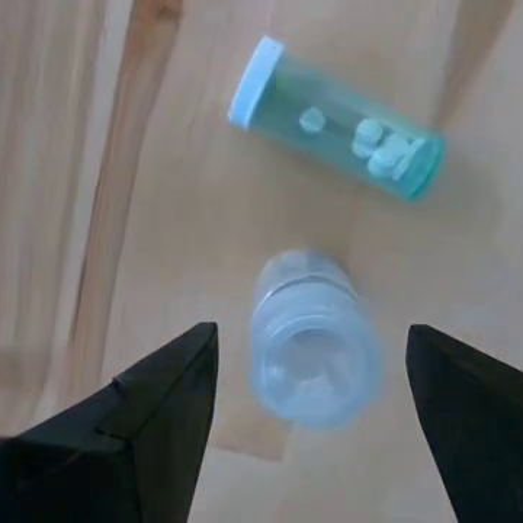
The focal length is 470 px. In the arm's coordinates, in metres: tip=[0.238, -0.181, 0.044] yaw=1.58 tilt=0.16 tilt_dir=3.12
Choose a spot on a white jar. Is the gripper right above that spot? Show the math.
White jar: at (315, 369)
Spot straight below the gripper: (321, 344)
Error right in the image ≈ -0.001 m
Error up in the image ≈ -0.006 m
Image right, in the arm's axes = (cos(yaw), sin(yaw)) = (cos(1.58), sin(1.58)) = (-0.009, 1.000)
Image up, in the arm's axes = (-sin(yaw), cos(yaw)) = (-1.000, -0.009)
Move = error right * image right + error up * image up = -0.001 * (-0.009, 1.000) + (-0.006) * (-1.000, -0.009) = (0.006, -0.001) m
Target = tip + move = (0.238, -0.181) + (0.006, -0.001) = (0.244, -0.182) m
Distance to move = sqrt(0.006^2 + (-0.001)^2) = 0.006 m
Lined up (within 0.02 m)? 0.006 < 0.02, so yes
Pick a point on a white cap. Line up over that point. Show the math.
White cap: at (268, 53)
Spot straight below the gripper: (321, 344)
Error right in the image ≈ -0.012 m
Error up in the image ≈ 0.073 m
Image right, in the arm's axes = (cos(yaw), sin(yaw)) = (cos(1.58), sin(1.58)) = (-0.009, 1.000)
Image up, in the arm's axes = (-sin(yaw), cos(yaw)) = (-1.000, -0.009)
Move = error right * image right + error up * image up = -0.012 * (-0.009, 1.000) + 0.073 * (-1.000, -0.009) = (-0.073, -0.013) m
Target = tip + move = (0.238, -0.181) + (-0.073, -0.013) = (0.165, -0.194) m
Distance to move = sqrt((-0.073)^2 + (-0.013)^2) = 0.074 m
Lined up before the move (within 0.02 m)? 0.074 >= 0.02, so no
